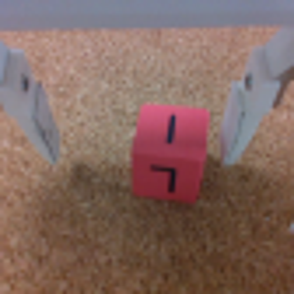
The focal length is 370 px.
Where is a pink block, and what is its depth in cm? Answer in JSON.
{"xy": [169, 152], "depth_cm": 16.5}
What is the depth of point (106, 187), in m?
0.20
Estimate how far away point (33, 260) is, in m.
0.17
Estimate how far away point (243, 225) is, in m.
0.18
